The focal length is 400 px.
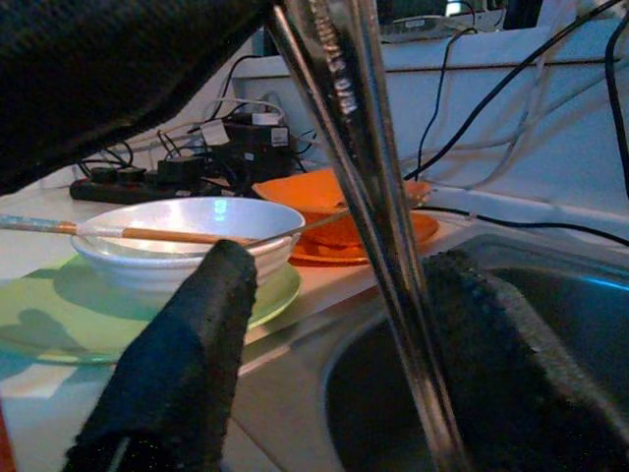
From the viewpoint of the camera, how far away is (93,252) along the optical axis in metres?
0.245

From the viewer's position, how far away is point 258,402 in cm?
21.5

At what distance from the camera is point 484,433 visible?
0.070 m

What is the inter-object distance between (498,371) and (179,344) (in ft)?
0.174

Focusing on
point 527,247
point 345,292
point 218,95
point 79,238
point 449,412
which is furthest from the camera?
point 218,95

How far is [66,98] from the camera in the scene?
60 mm

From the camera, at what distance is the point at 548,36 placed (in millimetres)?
411

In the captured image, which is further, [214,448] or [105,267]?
[105,267]

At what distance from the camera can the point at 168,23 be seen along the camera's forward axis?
0.059 metres

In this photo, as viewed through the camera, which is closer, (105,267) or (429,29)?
(105,267)

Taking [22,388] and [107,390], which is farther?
[22,388]

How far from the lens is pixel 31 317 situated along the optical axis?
0.274 meters

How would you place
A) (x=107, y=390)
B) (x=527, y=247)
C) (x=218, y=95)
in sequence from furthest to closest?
(x=218, y=95) > (x=527, y=247) > (x=107, y=390)

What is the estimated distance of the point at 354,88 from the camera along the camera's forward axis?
71 millimetres

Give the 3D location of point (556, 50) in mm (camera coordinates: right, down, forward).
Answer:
(260, -193, 418)

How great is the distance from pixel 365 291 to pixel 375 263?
0.871 feet

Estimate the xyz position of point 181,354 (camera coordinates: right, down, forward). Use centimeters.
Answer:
(-2.1, 1.9, 6.1)

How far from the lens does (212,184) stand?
24.48 inches

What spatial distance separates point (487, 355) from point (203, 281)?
0.056m

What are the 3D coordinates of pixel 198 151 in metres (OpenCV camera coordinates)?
(-0.236, -0.159, 0.790)

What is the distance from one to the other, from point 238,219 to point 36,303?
163 mm

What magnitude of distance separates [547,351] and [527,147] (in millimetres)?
486

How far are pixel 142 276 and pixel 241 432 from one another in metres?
0.108
